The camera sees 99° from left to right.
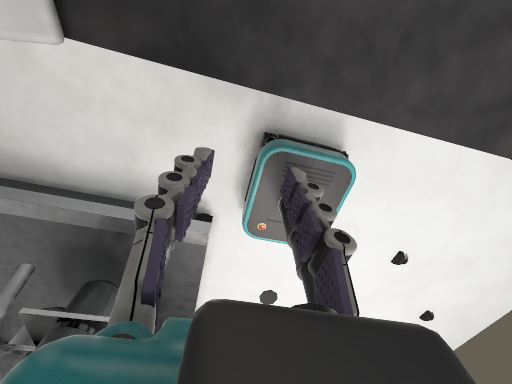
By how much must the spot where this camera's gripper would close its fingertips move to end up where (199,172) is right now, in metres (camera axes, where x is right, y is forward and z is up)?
(-0.027, -0.028, 0.005)

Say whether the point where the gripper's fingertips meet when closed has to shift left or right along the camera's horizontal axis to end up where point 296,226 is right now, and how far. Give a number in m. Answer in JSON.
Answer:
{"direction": "right", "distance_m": 0.029}

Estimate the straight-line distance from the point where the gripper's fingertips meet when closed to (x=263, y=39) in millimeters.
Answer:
133

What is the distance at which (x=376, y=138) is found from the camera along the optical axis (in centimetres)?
117.5

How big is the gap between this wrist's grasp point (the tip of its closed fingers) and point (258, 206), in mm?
947

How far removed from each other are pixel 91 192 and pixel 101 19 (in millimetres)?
1417

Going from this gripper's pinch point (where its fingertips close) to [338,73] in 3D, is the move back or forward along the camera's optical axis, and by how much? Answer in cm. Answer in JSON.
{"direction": "forward", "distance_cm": 5.5}

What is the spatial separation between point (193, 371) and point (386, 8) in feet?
0.85

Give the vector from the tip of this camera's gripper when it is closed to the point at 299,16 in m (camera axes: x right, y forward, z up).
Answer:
(0.041, 0.032, 0.140)

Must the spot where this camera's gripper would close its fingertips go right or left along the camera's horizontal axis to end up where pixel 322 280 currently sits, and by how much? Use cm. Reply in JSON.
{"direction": "right", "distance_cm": 3.3}

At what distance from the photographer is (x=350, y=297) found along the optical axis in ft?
0.24

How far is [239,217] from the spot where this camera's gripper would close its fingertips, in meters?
1.29

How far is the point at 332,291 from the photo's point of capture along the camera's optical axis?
80 millimetres

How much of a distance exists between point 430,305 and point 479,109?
250.0 cm

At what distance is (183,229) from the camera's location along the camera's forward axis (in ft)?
0.33

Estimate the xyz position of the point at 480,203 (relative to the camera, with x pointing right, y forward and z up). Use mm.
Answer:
(1456, 1414, -75)

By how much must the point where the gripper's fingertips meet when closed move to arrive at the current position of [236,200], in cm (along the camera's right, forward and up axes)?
(-11.6, 120.6, -5.9)

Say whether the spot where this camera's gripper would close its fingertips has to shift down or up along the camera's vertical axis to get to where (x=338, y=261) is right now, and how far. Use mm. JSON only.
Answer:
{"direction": "down", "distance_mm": 34}

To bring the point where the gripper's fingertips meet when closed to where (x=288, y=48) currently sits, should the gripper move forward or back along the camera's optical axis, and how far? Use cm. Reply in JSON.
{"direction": "forward", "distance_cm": 4.3}

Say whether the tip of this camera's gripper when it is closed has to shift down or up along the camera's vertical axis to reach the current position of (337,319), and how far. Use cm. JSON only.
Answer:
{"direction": "down", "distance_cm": 2.1}
